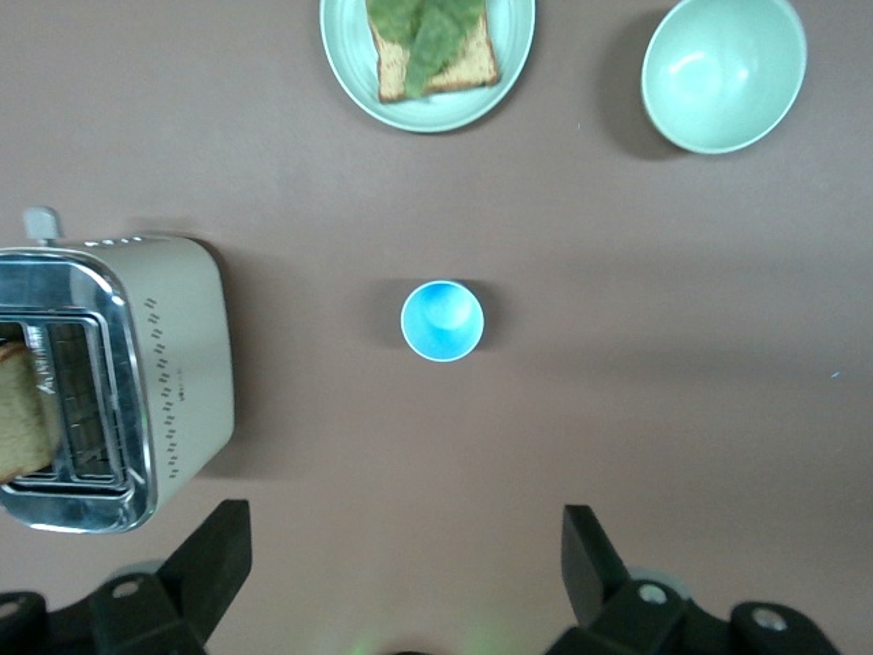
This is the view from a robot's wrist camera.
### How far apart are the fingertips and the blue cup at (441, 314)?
41.7 cm

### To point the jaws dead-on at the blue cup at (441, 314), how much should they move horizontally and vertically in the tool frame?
right: 1.0 cm, up: 4.6 cm

